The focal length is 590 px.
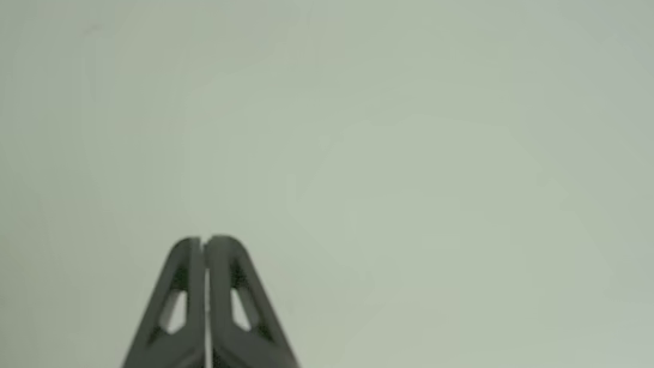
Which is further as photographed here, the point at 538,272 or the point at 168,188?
the point at 538,272

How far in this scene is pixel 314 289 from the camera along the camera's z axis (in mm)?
800

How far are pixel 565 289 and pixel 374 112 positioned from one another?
38.4 centimetres

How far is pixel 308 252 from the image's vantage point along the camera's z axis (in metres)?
0.767

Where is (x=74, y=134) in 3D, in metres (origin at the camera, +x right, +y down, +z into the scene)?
(-0.286, -0.058, 0.632)

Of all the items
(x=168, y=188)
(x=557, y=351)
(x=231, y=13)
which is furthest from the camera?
(x=557, y=351)

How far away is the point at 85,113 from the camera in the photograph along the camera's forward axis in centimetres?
62.1

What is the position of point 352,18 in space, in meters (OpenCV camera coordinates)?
(0.024, -0.169, 0.625)

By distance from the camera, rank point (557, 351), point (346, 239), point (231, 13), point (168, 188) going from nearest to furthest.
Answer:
1. point (231, 13)
2. point (168, 188)
3. point (346, 239)
4. point (557, 351)

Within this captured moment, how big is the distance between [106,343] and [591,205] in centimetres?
66.0

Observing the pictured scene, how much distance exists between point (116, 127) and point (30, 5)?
0.158m

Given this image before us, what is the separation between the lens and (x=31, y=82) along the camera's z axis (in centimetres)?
59.2

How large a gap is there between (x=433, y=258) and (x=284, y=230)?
0.198 meters

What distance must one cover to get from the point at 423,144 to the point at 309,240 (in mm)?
180

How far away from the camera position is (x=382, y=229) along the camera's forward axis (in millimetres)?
767

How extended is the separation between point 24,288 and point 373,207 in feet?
1.554

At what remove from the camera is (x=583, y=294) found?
86.4 cm

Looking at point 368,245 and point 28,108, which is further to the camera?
point 368,245

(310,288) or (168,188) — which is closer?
(168,188)

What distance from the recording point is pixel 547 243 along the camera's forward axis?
81.4 cm

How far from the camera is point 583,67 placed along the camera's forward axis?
698 mm

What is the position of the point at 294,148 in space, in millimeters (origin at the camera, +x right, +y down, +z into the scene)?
(-39, -41, 689)

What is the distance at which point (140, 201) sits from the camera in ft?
2.264
